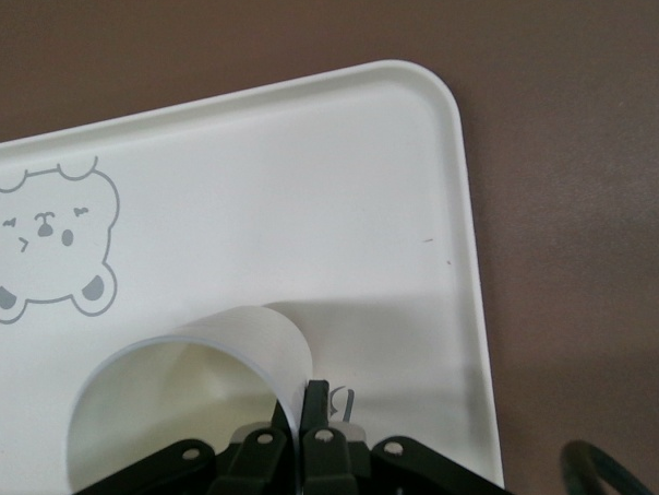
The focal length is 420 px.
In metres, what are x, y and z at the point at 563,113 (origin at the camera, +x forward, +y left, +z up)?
(0.180, -0.101, 0.058)

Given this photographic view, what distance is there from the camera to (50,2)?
0.815 ft

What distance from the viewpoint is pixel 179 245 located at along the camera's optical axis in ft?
0.70

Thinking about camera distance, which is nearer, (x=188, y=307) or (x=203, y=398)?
(x=203, y=398)

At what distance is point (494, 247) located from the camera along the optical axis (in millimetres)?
184

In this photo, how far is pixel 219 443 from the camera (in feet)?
0.57

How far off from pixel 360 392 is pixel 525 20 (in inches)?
7.15

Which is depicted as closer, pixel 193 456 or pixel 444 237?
pixel 193 456

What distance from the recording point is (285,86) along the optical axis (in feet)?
0.65

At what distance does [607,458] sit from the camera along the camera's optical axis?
16.9 centimetres

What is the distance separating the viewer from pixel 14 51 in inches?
9.92

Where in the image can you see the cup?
(188, 407)

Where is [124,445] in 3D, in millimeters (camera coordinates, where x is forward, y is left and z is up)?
(147, 72, -69)

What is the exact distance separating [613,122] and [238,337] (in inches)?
6.87

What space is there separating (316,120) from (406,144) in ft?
0.14

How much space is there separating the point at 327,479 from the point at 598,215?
154mm

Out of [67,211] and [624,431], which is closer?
[624,431]

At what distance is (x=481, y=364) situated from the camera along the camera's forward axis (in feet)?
0.58

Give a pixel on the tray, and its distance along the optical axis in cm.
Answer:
(362,204), 19.5 cm
